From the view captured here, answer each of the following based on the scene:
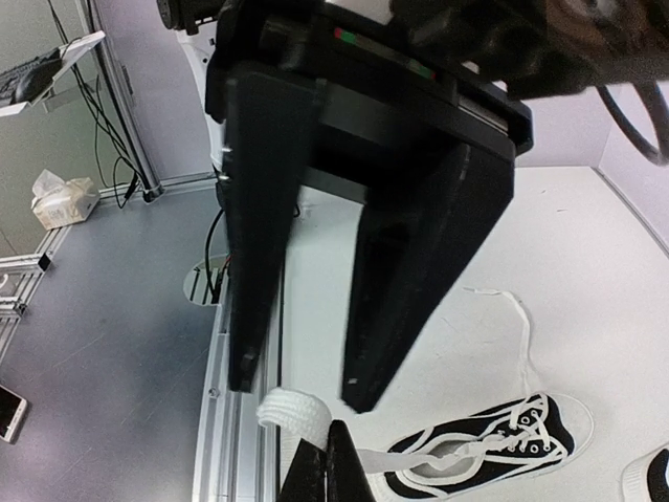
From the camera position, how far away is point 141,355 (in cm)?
43.1

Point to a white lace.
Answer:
(295, 410)

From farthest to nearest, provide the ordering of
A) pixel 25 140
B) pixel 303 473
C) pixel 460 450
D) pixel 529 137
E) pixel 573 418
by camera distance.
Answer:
1. pixel 25 140
2. pixel 573 418
3. pixel 460 450
4. pixel 529 137
5. pixel 303 473

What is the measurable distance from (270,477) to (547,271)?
1.553 feet

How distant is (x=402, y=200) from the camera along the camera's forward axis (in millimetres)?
117

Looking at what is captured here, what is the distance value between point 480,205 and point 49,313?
679 millimetres

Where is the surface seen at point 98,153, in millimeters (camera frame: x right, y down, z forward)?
(-524, -218, 667)

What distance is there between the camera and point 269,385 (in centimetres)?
40.0

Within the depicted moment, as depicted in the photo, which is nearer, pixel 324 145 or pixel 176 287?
pixel 324 145

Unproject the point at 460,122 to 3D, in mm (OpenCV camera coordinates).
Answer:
(34, -35, 90)

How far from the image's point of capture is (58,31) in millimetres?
471

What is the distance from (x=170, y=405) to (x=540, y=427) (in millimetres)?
413

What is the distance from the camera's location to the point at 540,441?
0.28 m

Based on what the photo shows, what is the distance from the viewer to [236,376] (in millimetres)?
88

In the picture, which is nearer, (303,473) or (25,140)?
(303,473)

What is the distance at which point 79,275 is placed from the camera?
55.3 centimetres

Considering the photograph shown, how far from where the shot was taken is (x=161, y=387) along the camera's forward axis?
39.6 cm

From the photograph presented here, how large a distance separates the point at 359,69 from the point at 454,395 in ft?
1.26
